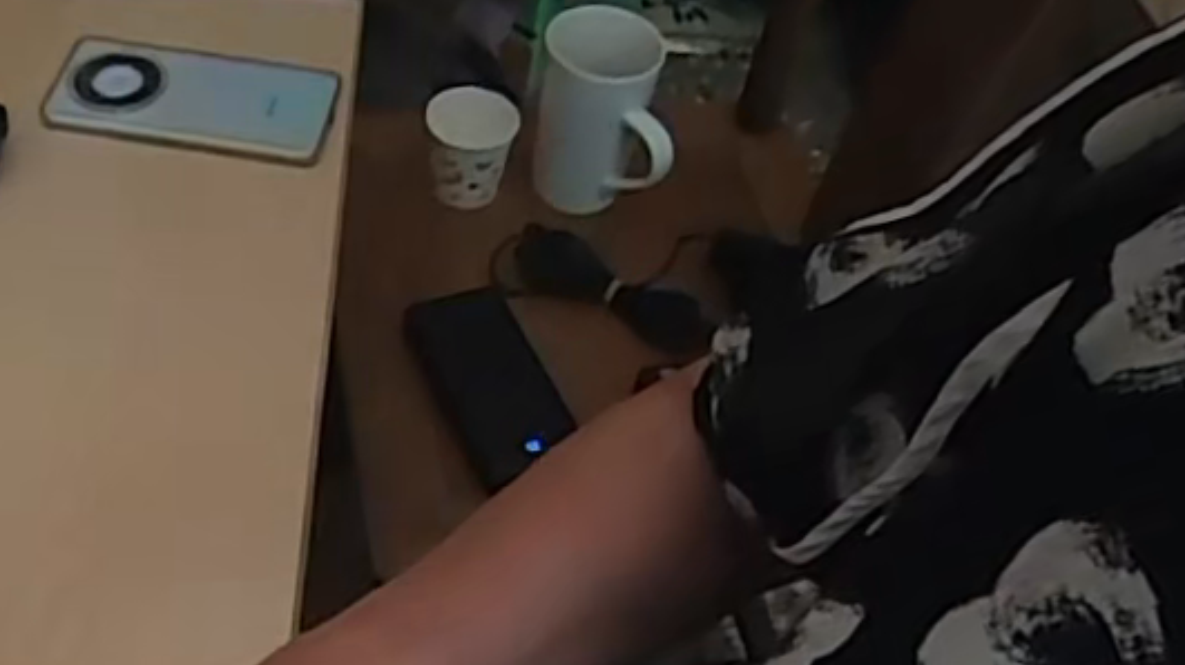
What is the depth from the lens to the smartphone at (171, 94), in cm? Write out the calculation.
Edges: (55, 79), (332, 120)
Real span across the line of sight ~ 16.6 cm
Span in the image = sqrt((332 - 55)**2 + (120 - 79)**2) = 280 px
Focal length ~ 1280 px
Depth = focal length * real span / span in the image = 1280 * 16.6 / 280 = 75.9 cm
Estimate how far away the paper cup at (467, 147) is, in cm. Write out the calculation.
Edges: (472, 85), (472, 210)
Real span across the line of sight ~ 9.7 cm
Span in the image = 210 - 85 = 125 px
Depth = focal length * real span / span in the image = 1280 * 9.7 / 125 = 99.3 cm
